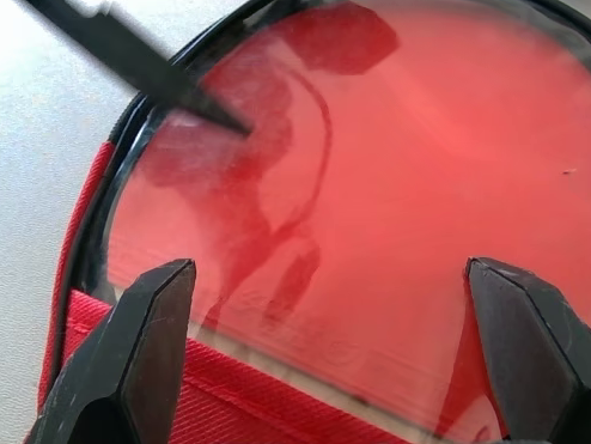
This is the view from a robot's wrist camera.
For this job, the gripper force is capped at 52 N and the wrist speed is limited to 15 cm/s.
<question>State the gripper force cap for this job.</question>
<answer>52 N</answer>
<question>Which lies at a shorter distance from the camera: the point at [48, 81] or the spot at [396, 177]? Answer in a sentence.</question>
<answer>The nearer to the camera, of the point at [48, 81] and the spot at [396, 177], is the spot at [396, 177].</answer>
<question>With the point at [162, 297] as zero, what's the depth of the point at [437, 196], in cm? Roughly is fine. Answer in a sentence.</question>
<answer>The range offset of the point at [437, 196] beyond the point at [162, 297] is 5 cm.</answer>
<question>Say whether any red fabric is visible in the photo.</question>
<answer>Yes, there is.</answer>
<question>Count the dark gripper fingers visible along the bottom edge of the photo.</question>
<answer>Two</answer>
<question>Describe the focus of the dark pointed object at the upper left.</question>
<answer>Blurry, out of focus</answer>
